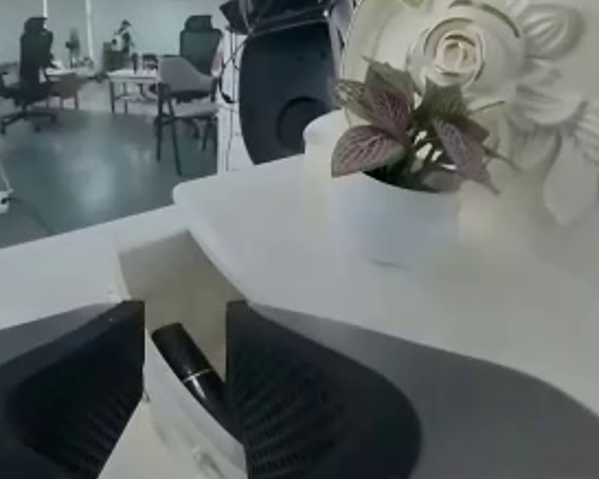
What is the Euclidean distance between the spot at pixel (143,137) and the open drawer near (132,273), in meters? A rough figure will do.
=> 2.79 m
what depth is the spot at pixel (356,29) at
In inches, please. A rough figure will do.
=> 9 in
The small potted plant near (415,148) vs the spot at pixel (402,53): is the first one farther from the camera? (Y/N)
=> N
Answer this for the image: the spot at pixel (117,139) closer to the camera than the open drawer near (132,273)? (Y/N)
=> N
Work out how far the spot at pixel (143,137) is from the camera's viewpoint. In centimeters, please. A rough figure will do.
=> 252 cm
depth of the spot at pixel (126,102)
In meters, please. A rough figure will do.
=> 3.02 m
